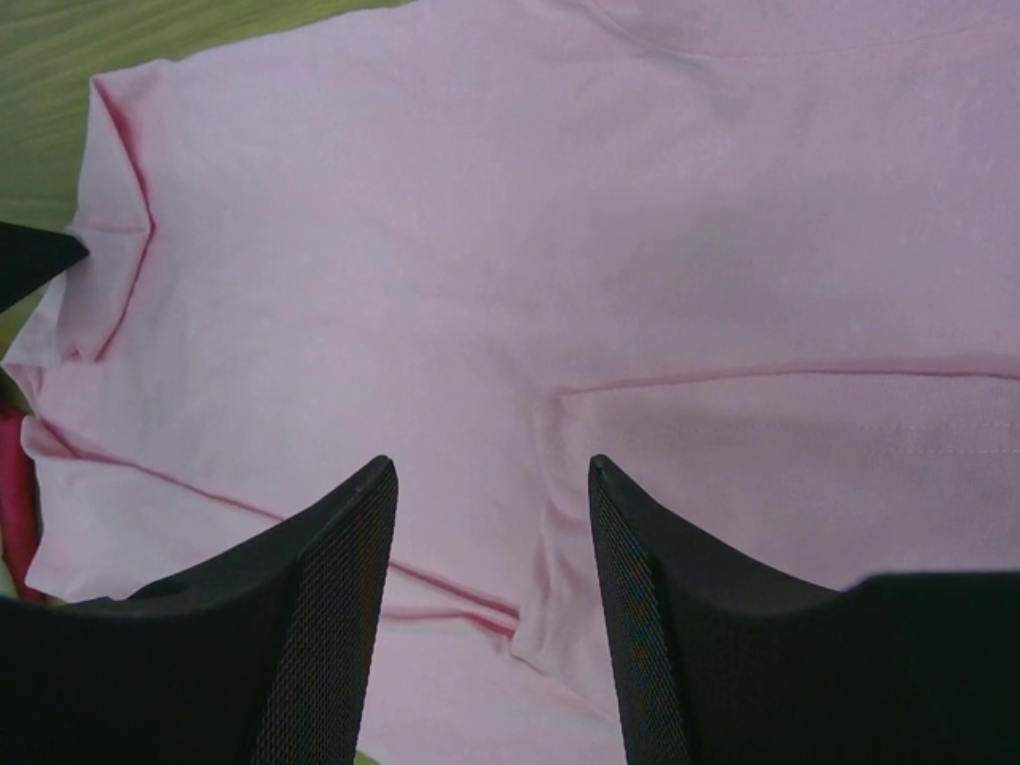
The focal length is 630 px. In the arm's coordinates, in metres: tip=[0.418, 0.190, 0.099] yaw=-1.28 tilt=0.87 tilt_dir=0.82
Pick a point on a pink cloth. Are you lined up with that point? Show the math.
Pink cloth: at (388, 231)
Spot straight below the gripper: (616, 411)
Gap right in the picture ≈ -0.099 m
Gap up in the picture ≈ 0.066 m
Picture right, in the arm's axes = (cos(yaw), sin(yaw)) = (cos(-1.28), sin(-1.28)) = (0.287, -0.958)
Picture up, in the arm's axes = (-sin(yaw), cos(yaw)) = (0.958, 0.287)
Move = gap right × picture right + gap up × picture up = -0.099 × (0.287, -0.958) + 0.066 × (0.958, 0.287) = (0.035, 0.114) m
Goal = tip + move = (0.418, 0.190) + (0.035, 0.114) = (0.453, 0.304) m
Length of the move = √(0.035² + 0.114²) = 0.119 m
Lined up (within 0.02 m)? 0.119 ≥ 0.02, so no
